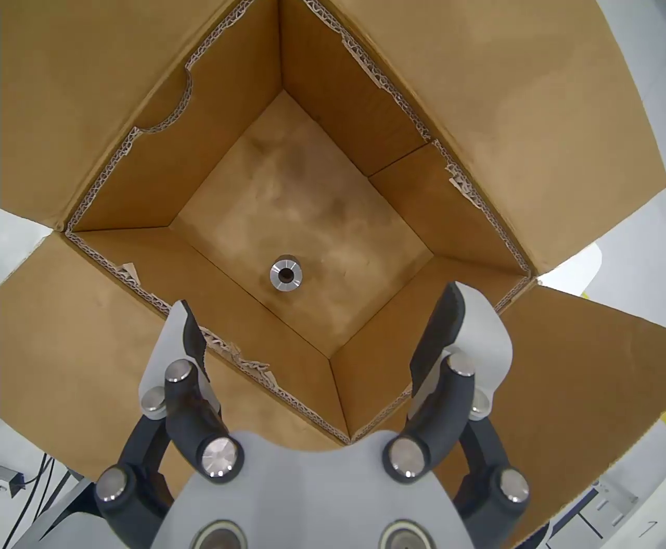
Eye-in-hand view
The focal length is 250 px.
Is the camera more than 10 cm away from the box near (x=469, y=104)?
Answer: Yes
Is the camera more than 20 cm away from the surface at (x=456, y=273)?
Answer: Yes
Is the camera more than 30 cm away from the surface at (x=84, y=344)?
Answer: No
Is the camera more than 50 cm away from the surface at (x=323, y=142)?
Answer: No
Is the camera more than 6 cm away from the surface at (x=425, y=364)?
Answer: Yes
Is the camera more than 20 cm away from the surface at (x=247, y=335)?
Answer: Yes
